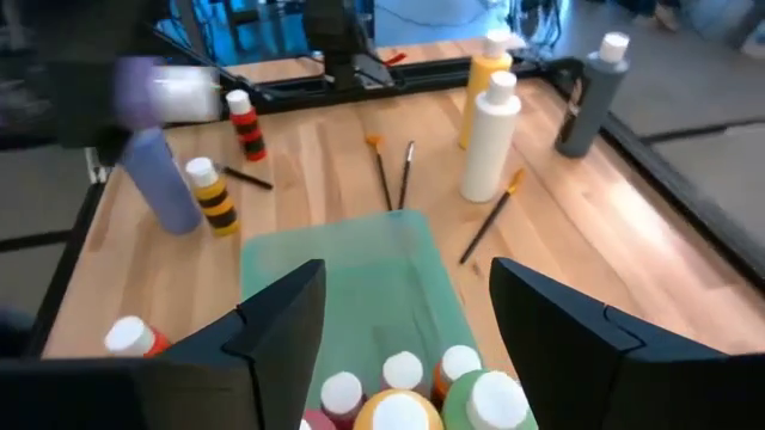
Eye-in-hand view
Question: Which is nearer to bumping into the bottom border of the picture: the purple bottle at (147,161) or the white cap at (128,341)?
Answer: The white cap

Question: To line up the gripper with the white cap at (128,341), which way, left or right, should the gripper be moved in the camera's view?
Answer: Left

